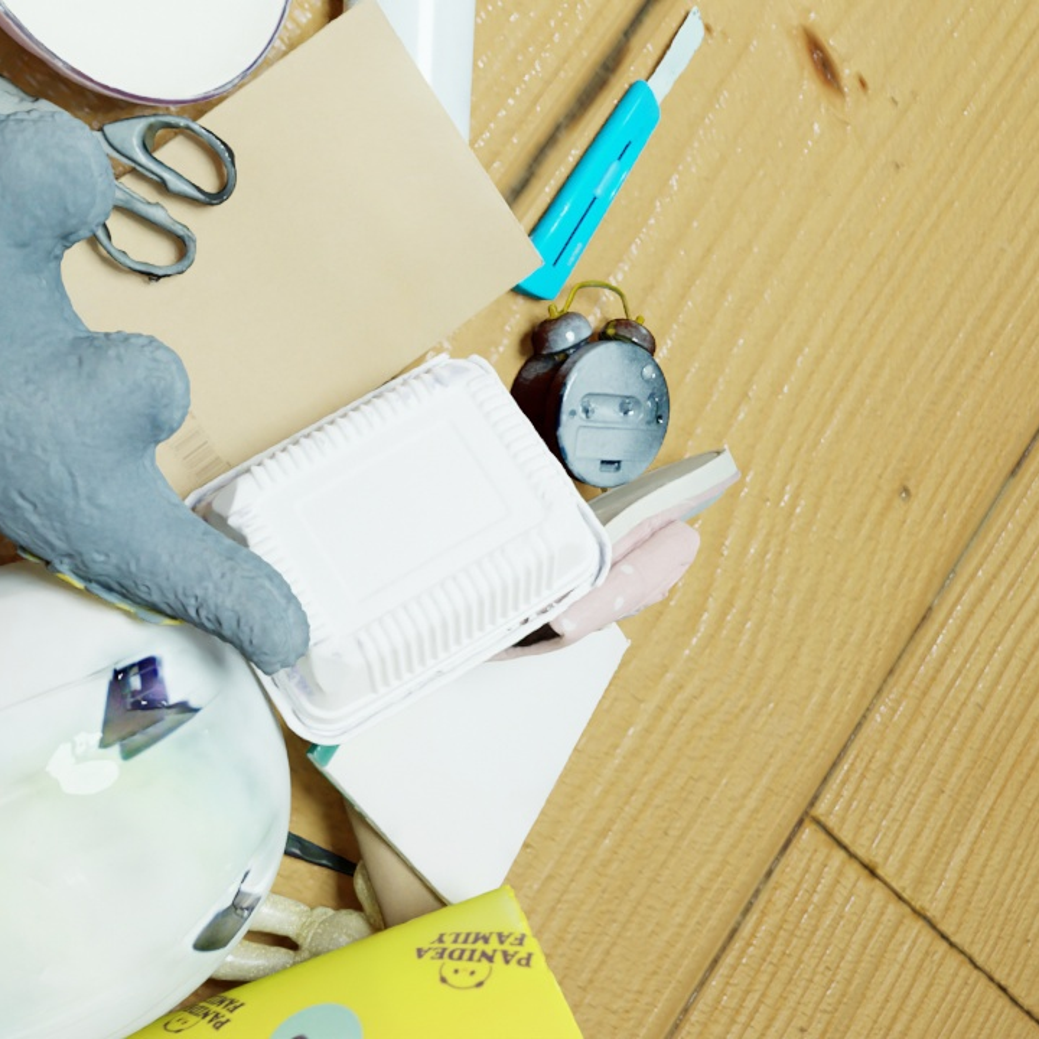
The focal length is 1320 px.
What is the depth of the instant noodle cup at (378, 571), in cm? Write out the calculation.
Edge pixels: (260, 681), (585, 501)
Physical size parallel to the image plane ~ 16.7 cm
Size in the image = sqrt((585 - 260)**2 + (681 - 501)**2) = 372 px
Distance = focal length * physical size / size in the image = 1320 * 16.7 / 372 = 59.3 cm
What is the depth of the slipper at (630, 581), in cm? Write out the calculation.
Edge pixels: (495, 659), (731, 455)
Physical size parallel to the image plane ~ 17.0 cm
Size in the image = sqrt((731 - 495)**2 + (659 - 455)**2) = 312 px
Distance = focal length * physical size / size in the image = 1320 * 17.0 / 312 = 71.9 cm
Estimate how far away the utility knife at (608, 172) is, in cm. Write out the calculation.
Edge pixels: (692, 9), (525, 296)
Physical size parallel to the image plane ~ 18.9 cm
Size in the image = sqrt((692 - 525)**2 + (296 - 9)**2) = 332 px
Distance = focal length * physical size / size in the image = 1320 * 18.9 / 332 = 75.1 cm
